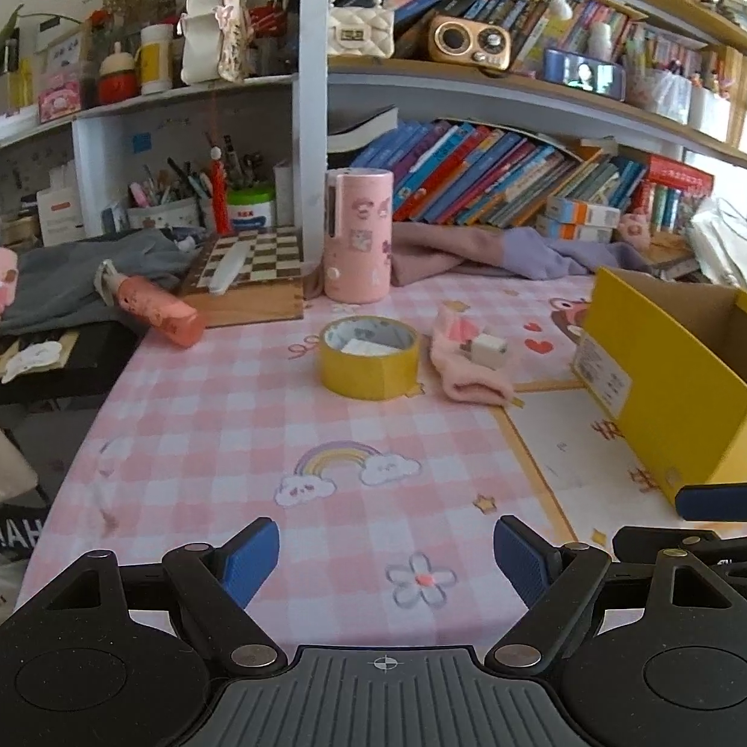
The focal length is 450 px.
Suppose the yellow cardboard box near <711, 387> moved straight down the image without any sideways drift. Would it end up in the right half of the frame? Answer: Yes
Suppose the image is cut in two down the middle and only the left piece is saved. Is the yellow cardboard box near <711, 387> in the saved piece? Answer: No
